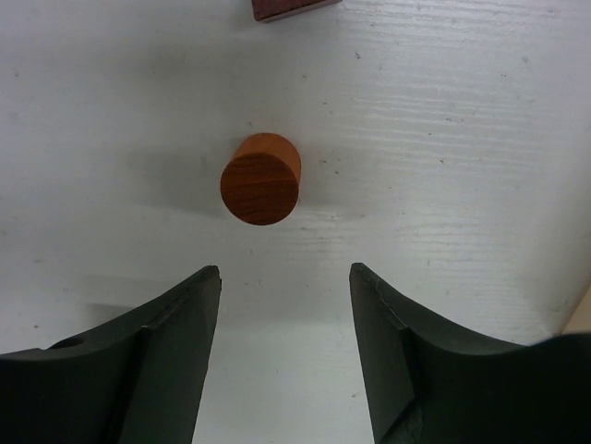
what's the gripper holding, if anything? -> nothing
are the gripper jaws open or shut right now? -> open
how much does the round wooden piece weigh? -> can't tell from a photo
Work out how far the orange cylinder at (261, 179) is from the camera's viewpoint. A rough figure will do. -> 131 mm
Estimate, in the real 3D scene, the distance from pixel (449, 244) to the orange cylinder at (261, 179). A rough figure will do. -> 99 mm
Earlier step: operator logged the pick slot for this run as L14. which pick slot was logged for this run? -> The pick slot was logged as L14.
